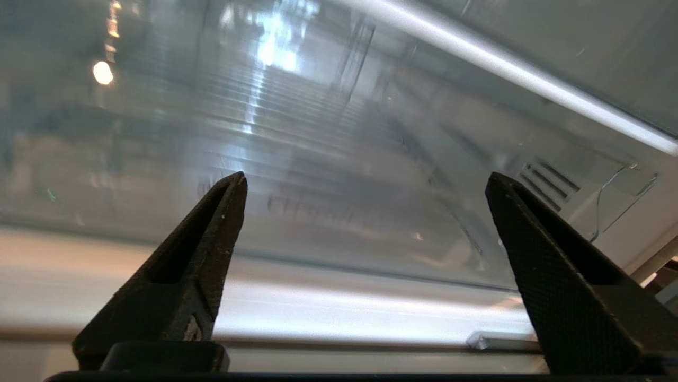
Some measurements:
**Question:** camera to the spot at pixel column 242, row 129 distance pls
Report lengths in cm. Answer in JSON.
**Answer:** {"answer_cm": 17.2}

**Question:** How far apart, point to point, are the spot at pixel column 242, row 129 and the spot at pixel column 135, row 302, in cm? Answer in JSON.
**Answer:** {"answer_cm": 11.5}

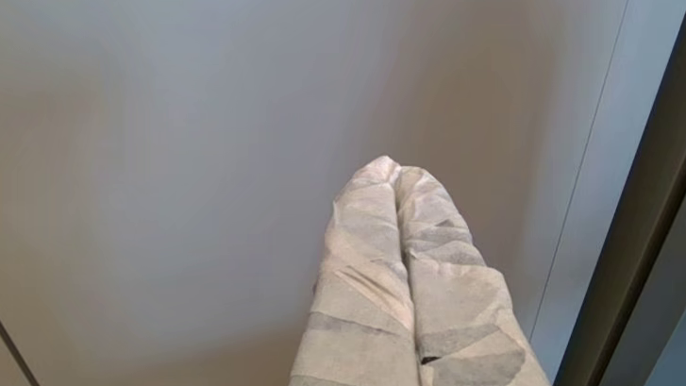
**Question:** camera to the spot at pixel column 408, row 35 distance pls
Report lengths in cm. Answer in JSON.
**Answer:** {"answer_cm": 38.5}

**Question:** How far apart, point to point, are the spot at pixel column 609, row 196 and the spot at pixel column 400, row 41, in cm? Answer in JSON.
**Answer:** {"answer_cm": 32.0}

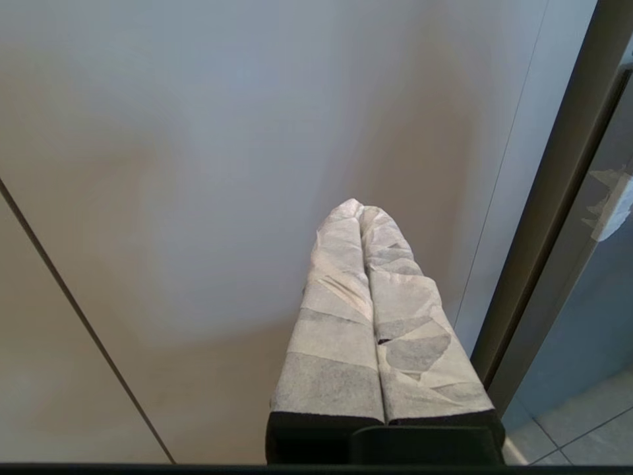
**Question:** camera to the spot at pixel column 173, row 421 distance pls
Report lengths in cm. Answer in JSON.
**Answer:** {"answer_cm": 55.4}

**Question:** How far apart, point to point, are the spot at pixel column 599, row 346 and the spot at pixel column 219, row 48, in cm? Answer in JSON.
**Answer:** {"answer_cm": 85.9}

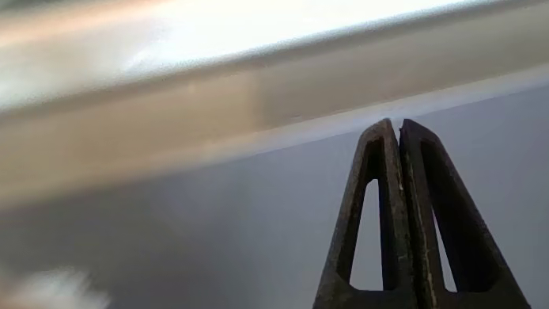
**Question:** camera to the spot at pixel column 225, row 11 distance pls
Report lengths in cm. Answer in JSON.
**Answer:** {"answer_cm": 30.5}

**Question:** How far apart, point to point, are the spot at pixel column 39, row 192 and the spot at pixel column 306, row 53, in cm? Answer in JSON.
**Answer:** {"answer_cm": 16.9}

